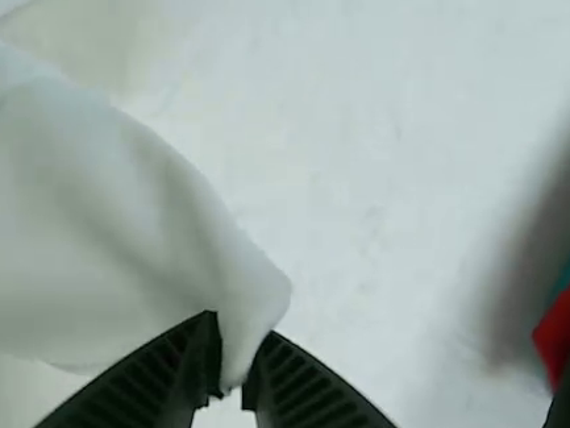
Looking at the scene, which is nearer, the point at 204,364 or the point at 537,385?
the point at 204,364

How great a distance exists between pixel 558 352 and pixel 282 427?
0.159m

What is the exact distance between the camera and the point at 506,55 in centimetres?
22.9

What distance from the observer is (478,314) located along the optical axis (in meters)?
0.246

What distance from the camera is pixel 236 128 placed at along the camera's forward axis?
0.748 feet

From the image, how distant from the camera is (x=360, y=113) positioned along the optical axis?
0.230 meters

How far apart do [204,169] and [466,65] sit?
4.16 inches

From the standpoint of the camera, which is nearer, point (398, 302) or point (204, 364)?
point (204, 364)

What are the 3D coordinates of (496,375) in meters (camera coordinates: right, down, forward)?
(0.089, 0.068, 0.251)

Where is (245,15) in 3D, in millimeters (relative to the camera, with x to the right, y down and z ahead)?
(-15, -72, 221)

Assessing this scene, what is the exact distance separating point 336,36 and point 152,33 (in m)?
0.068

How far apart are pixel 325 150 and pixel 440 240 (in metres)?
0.058

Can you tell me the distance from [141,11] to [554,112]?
159mm

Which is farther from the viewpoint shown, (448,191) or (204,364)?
(448,191)

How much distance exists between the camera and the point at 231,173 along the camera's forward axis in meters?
0.231

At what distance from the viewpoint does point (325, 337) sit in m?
0.244

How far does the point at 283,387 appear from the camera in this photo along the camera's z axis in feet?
0.358

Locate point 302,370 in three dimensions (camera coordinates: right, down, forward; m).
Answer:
(0.003, 0.030, 0.114)

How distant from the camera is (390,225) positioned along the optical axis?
237mm

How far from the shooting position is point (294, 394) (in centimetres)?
10.8

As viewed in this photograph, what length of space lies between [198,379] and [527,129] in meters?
0.172
